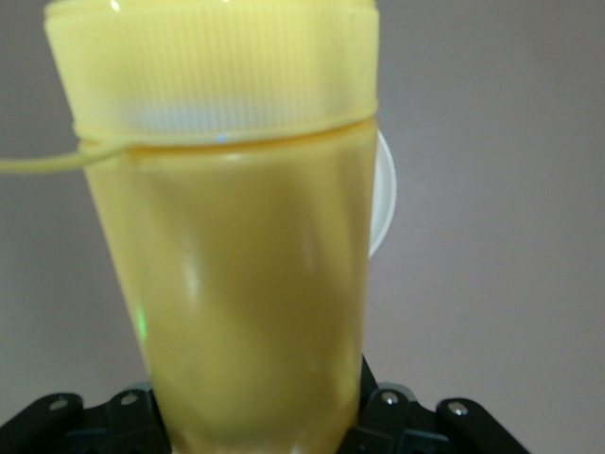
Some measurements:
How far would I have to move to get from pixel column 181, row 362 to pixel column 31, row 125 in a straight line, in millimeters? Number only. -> 377
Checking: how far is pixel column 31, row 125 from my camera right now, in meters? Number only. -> 0.362
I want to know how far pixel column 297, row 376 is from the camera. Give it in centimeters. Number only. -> 10.7
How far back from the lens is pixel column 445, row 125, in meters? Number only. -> 0.367
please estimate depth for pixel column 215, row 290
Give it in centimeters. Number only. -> 10.1
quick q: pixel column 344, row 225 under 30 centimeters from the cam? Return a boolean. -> true
